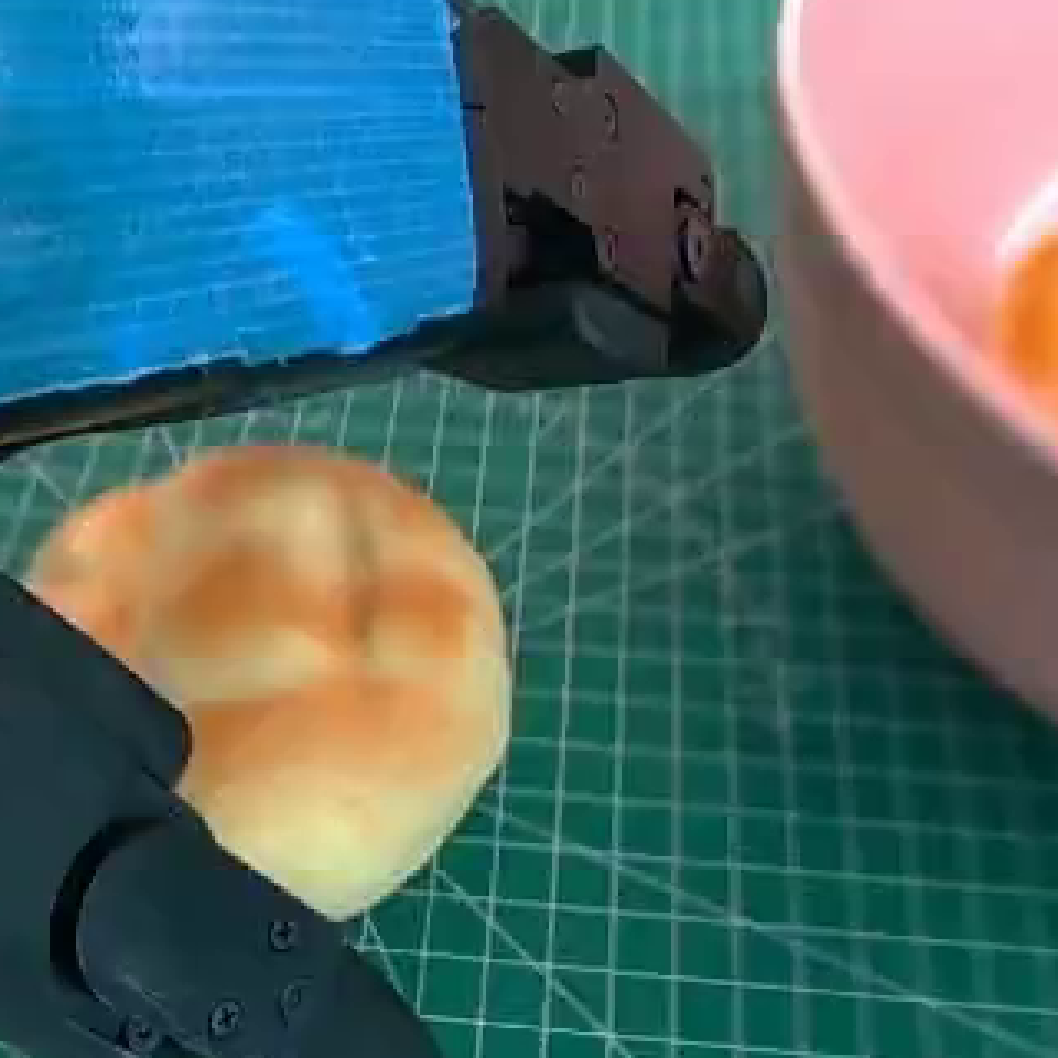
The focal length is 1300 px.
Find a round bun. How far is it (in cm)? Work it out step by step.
Pixel: (295, 662)
Edges: (179, 468), (450, 835)
Size in the image = √((450 − 179)² + (835 − 468)²) = 456 px
True size ≈ 6.9 cm
Depth = focal length × true size ÷ size in the image = 1300 × 6.9 ÷ 456 = 19.7 cm
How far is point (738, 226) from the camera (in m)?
0.304
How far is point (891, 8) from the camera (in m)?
0.210
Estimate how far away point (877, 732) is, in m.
0.224
